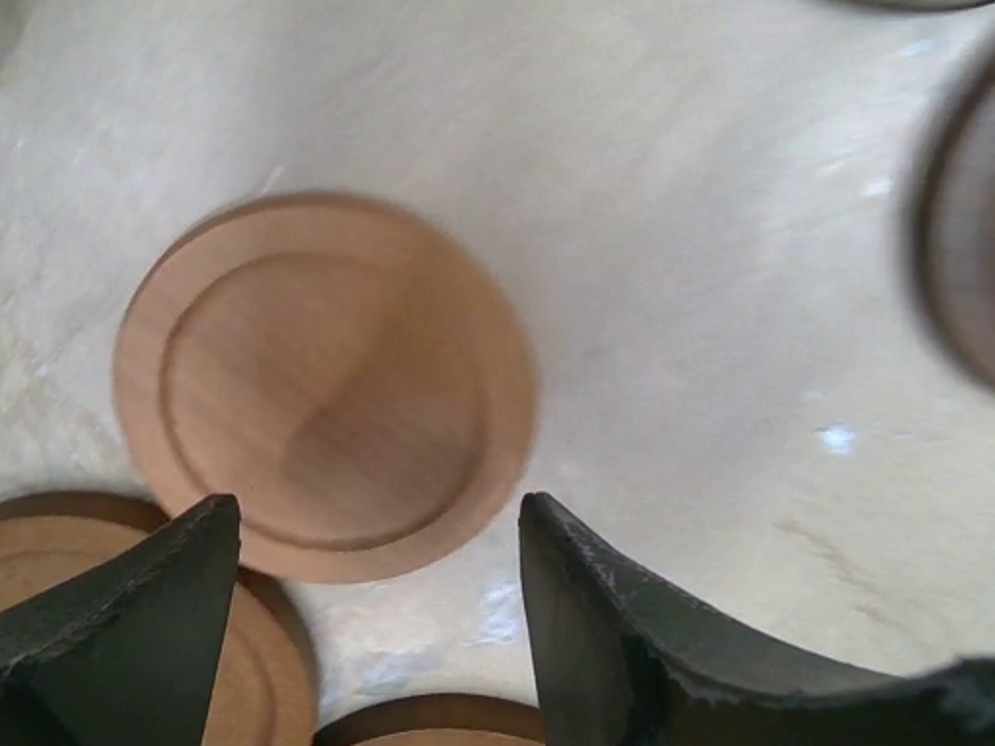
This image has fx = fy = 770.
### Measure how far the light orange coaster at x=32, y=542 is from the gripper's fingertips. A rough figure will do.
9 cm.

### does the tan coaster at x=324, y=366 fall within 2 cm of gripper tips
No.

